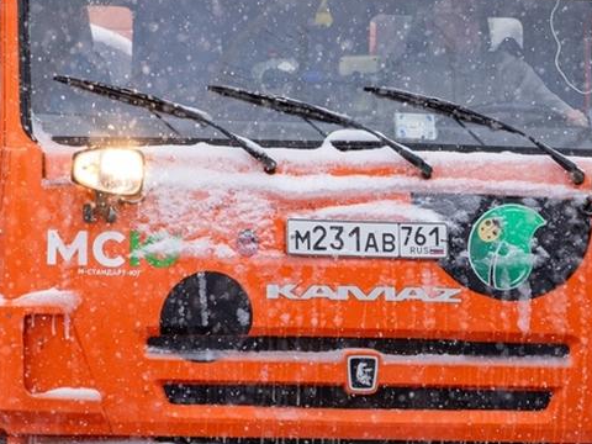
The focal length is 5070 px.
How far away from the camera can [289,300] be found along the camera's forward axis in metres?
14.7

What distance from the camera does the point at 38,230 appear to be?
14.7 meters

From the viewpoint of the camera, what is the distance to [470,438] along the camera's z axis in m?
14.9

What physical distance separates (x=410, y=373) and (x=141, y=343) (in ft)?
2.69

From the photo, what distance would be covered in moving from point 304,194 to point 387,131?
516 millimetres

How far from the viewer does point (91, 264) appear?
575 inches

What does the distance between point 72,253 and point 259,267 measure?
0.54 metres

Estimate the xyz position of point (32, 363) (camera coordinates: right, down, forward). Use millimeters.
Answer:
(-760, 407, 14624)

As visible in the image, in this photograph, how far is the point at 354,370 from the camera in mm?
14822

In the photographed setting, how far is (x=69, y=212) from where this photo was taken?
14674mm

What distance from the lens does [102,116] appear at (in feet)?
49.3

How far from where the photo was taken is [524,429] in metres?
15.0

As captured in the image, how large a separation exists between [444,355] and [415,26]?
1135 mm

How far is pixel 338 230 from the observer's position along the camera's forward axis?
14.7 metres

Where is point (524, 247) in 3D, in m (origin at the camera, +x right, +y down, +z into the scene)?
(0.67, 0.07, 14.95)

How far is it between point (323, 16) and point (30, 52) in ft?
2.96

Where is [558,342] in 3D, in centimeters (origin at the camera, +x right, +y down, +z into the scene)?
(78, 36, 1508)

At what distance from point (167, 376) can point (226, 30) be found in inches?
48.9
